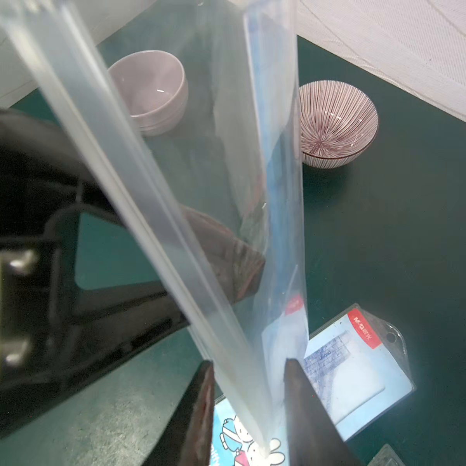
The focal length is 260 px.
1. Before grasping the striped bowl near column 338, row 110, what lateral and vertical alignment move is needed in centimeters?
right 11.9cm; up 6.1cm
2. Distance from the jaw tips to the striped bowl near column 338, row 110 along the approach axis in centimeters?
31.4cm
